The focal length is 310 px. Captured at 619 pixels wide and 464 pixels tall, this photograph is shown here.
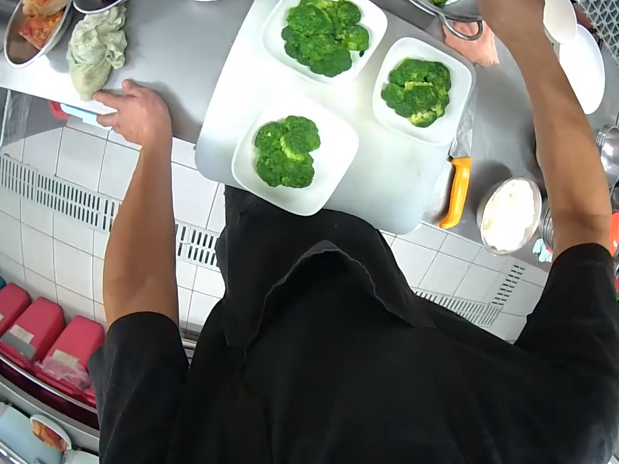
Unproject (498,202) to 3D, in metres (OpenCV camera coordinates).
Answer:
(0.356, -0.056, 0.494)

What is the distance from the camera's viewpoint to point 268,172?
0.41 meters

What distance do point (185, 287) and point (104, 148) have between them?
0.81 meters

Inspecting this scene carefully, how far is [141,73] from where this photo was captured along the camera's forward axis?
395 millimetres

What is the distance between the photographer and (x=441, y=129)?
421mm

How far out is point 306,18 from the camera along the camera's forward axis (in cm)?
32.5

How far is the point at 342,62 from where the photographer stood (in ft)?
1.22

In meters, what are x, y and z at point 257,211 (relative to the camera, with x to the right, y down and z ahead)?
(-0.080, -0.031, 0.465)

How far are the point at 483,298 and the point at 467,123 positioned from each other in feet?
6.03

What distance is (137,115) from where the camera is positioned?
0.38 meters

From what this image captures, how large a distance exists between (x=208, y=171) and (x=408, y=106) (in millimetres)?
310

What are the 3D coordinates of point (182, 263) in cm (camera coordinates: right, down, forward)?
(-64.3, 15.6, 143.1)

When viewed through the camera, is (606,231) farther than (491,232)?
No

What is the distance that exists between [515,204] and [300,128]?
0.44 meters

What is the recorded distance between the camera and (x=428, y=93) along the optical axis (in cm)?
38.0

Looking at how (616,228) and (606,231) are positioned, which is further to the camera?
(616,228)

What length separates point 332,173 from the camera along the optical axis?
0.43 metres

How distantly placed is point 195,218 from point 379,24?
1.22 metres

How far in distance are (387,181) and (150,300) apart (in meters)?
0.40

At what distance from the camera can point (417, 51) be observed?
0.38 meters
